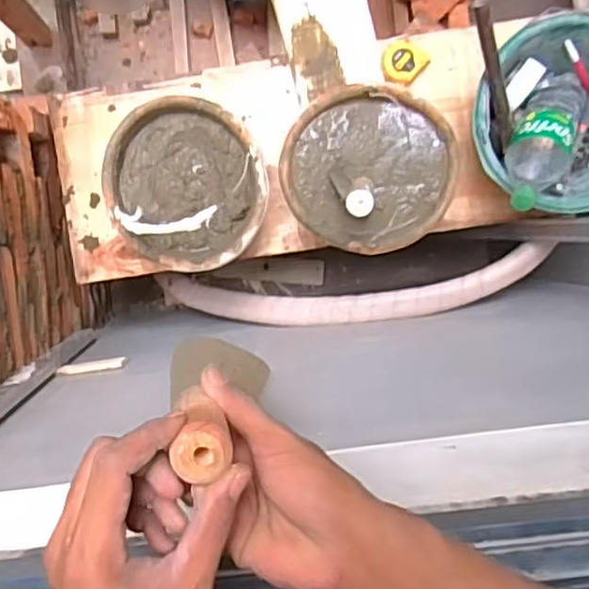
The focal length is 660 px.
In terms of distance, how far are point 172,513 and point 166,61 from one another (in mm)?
1526

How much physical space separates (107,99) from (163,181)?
23.1 cm

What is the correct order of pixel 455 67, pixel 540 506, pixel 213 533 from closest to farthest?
pixel 213 533 < pixel 540 506 < pixel 455 67

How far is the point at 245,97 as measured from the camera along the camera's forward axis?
1145 mm

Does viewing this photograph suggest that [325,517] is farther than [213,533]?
Yes

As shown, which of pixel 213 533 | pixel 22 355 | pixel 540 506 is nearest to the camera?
pixel 213 533

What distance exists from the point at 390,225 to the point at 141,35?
99.9 cm

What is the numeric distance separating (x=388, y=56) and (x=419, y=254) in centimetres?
69.8

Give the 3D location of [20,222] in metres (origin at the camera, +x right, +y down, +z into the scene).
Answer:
(-0.435, -0.115, 1.012)

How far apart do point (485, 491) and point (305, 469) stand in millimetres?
277

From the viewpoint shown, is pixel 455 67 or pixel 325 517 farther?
pixel 455 67

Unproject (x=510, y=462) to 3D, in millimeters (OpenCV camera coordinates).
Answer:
(180, 141, 588)

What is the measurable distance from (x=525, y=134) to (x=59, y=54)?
99.3 cm

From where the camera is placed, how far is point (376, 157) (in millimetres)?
1014

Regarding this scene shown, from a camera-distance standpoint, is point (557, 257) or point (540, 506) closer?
point (540, 506)

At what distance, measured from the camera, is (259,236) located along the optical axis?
3.830ft

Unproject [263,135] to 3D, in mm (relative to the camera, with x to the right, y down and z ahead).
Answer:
(-56, -278, 1147)

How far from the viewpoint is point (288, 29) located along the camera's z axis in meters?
1.120

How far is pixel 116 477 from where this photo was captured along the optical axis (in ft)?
0.977

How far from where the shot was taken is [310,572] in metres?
0.356

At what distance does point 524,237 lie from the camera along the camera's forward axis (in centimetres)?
117.7

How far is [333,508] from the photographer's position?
0.357 meters

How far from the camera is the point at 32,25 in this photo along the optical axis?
4.074 ft
